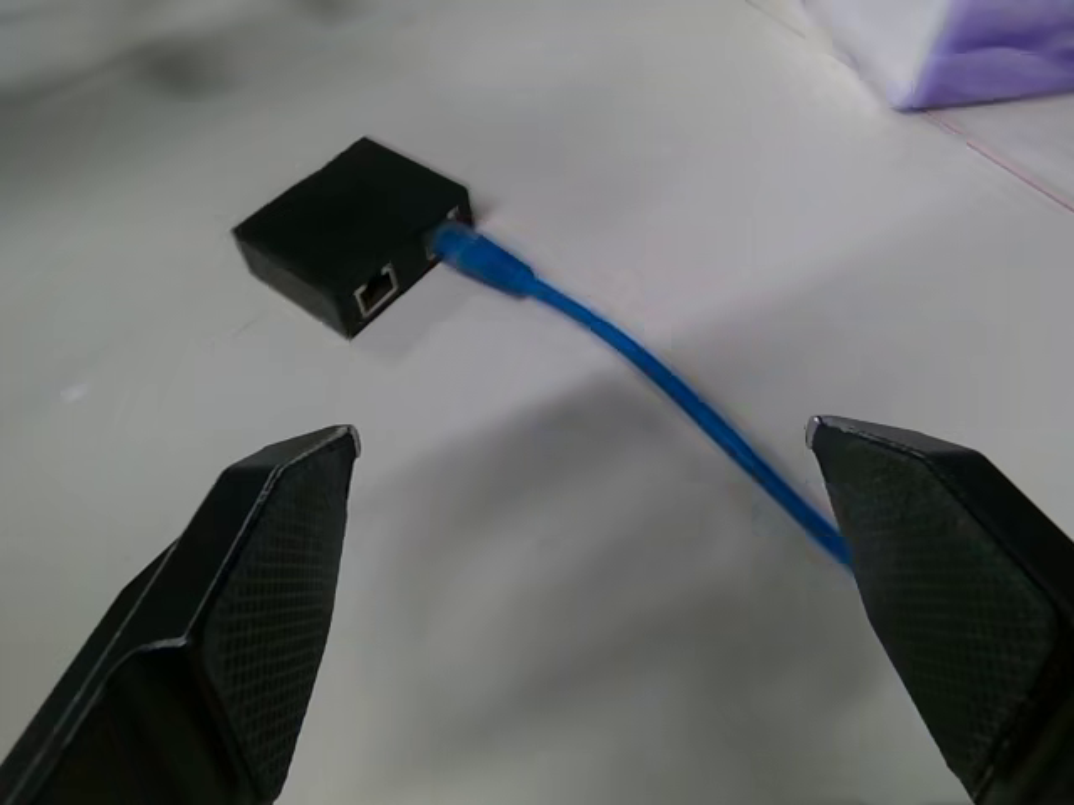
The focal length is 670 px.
What's the actual width across the small black box? (Unit: meters)
=> approximately 0.056 m
For this image, determine the depth of the small black box. (Unit: meters)
=> approximately 0.182 m
